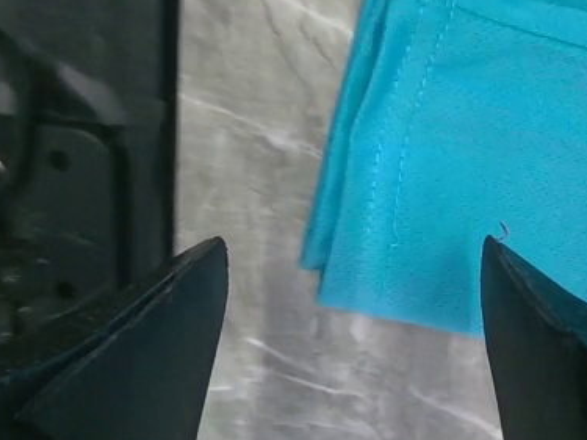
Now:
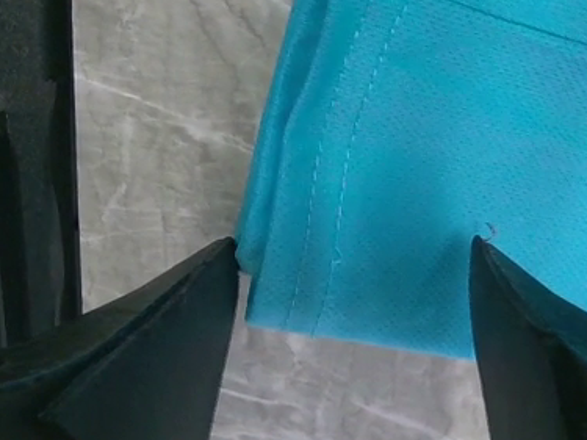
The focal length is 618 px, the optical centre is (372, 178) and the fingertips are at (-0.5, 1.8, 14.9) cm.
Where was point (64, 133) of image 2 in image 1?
[170, 144]
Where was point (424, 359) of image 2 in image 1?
[476, 349]
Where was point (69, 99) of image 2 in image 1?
[175, 115]
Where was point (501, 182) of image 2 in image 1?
[537, 178]
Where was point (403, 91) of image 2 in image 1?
[447, 97]
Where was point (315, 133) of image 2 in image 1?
[375, 134]
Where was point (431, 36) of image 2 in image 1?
[470, 49]
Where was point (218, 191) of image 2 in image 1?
[293, 192]
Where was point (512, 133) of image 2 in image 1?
[544, 134]
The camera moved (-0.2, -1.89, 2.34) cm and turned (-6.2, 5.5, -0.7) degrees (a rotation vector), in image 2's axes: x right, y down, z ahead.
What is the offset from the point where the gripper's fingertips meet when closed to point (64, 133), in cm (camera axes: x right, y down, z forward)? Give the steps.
Same point in image 1: (170, 144)
Lens distortion: small
With the camera's turn undone = (170, 144) rotated by (6.2, -5.5, 0.7) degrees = (100, 71)
Disparity in y = 71 - 133 = -62 px
Pixels from centre = 71 - 178 = -107 px
Depth = (focal length × move down - pixels from centre × move ahead) / disparity = (618 × (-1.89) - (-107) × 2.34) / (-62) = (-1168.02 - (-250.38)) / (-62) = -917.64 / (-62) = 14.8 cm
Right of the camera = (x - centre x) × depth / focal length = (64 - 372) × 14.8 / 618 = -7.4 cm
Down from the camera = (y - centre y) × depth / focal length = (133 - 178) × 14.8 / 618 = -1.1 cm
From the fingertips = (right, down, depth) - fingertips = (-7.4, -1.1, 14.8) - (-0.5, 1.8, 14.9) = (-6.9, -2.9, -0.1) cm
Would the fingertips close on that exact spot? no
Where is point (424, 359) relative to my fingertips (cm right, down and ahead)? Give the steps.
Same point in image 1: (476, 349)
Lens distortion: small
With the camera's turn undone = (476, 349) rotated by (6.2, -5.5, 0.7) degrees = (412, 278)
Disparity in y = 278 - 359 = -81 px
Pixels from centre = 278 - 178 = 100 px
Depth = (focal length × move down - pixels from centre × move ahead) / disparity = (618 × (-1.89) - 100 × 2.34) / (-81) = (-1168.02 - 234) / (-81) = -1402.02 / (-81) = 17.3 cm
Right of the camera = (x - centre x) × depth / focal length = (424 - 372) × 17.3 / 618 = 1.5 cm
Down from the camera = (y - centre y) × depth / focal length = (359 - 178) × 17.3 / 618 = 5.1 cm
From the fingertips = (right, down, depth) - fingertips = (1.5, 5.1, 17.3) - (-0.5, 1.8, 14.9) = (2.0, 3.3, 2.4) cm
Would the fingertips close on that exact spot? no
